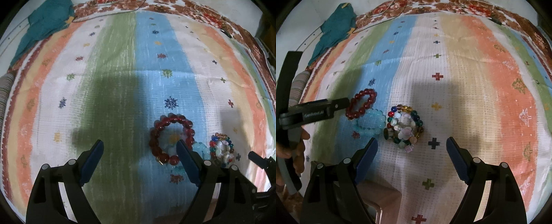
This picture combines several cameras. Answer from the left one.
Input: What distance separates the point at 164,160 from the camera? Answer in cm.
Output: The depth is 12.5cm.
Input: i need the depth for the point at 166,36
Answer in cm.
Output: That's 23.2cm.
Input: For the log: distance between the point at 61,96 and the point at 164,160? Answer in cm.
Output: ~20.2cm
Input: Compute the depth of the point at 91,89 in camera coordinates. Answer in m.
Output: It's roughly 0.165m from the lens.
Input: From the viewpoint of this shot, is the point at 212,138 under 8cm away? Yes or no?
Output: No
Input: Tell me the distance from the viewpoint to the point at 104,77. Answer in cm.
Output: Close to 17.5cm.
